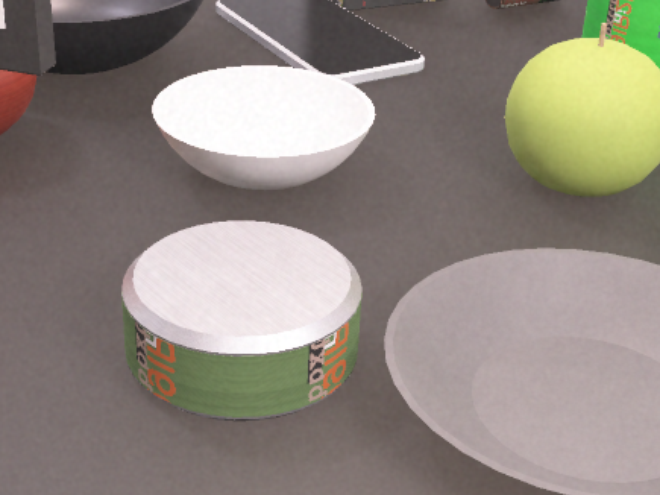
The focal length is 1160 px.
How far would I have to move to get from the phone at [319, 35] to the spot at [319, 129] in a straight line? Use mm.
137

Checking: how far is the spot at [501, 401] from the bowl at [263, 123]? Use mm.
233

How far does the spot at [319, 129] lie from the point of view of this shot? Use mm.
577

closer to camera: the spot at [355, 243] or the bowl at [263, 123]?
spot at [355, 243]

